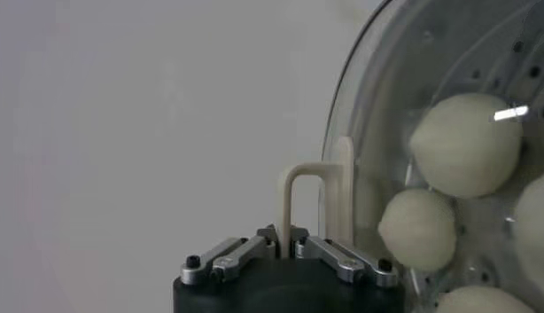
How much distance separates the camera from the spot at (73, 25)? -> 0.492 m
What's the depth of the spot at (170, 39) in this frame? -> 0.505 m
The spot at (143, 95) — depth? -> 0.492 m
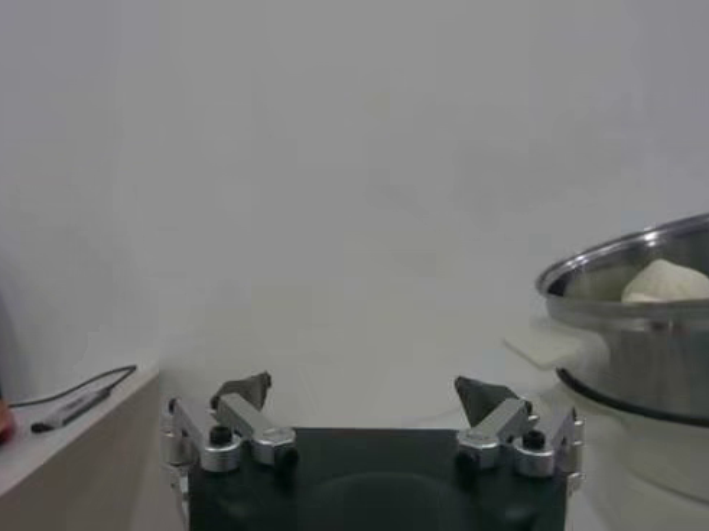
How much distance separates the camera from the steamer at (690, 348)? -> 0.273 m
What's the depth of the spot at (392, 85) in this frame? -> 0.656 m
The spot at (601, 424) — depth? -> 0.337 m
